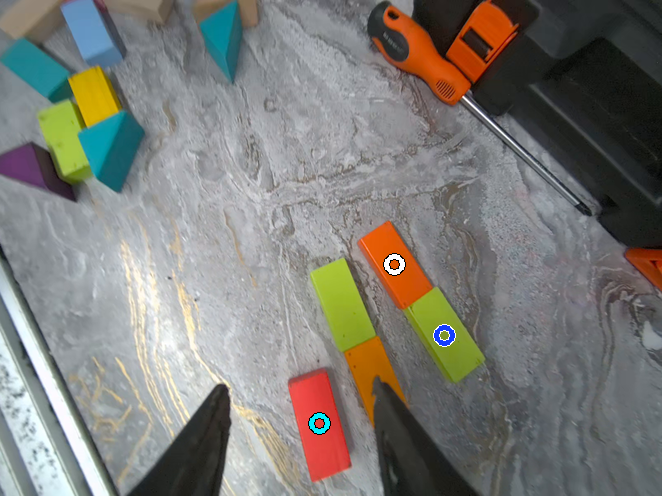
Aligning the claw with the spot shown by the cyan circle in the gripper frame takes 0.9 cm to the right and 10.4 cm down.
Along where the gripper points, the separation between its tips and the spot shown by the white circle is 12.6 cm.
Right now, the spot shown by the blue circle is 15.5 cm from the gripper tips.
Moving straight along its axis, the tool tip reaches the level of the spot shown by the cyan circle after 5.9 cm.
